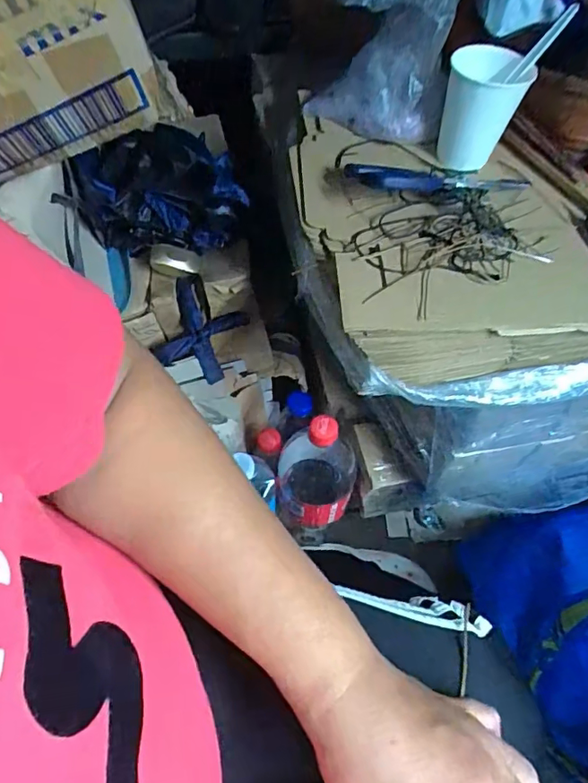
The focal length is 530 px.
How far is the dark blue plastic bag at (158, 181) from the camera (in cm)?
54.0
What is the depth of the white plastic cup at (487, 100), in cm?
48.1
